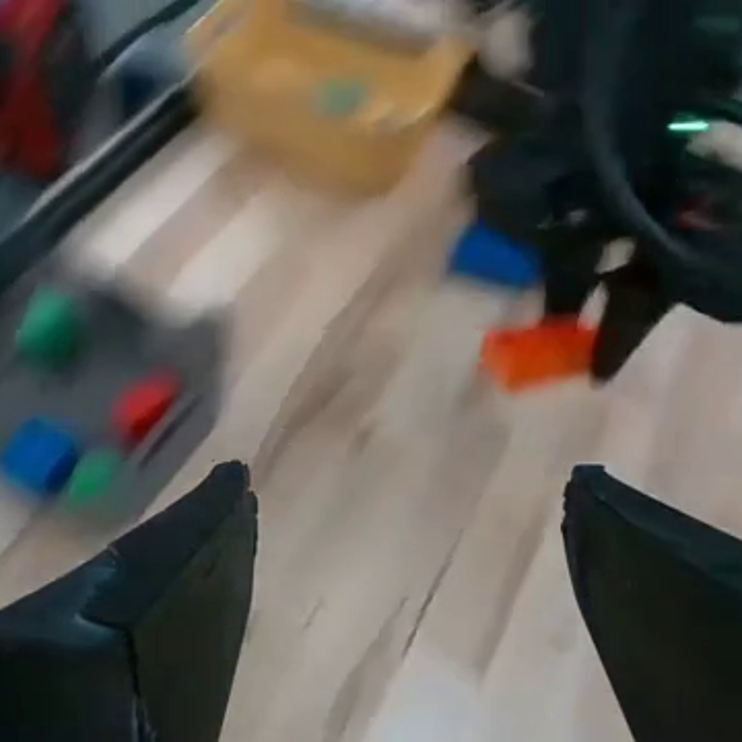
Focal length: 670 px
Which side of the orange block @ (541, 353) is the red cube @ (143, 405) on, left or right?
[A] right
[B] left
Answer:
[B]
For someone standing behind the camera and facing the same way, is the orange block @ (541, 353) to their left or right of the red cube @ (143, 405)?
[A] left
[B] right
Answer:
[B]
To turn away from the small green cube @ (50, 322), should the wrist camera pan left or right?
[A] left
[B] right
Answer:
[B]
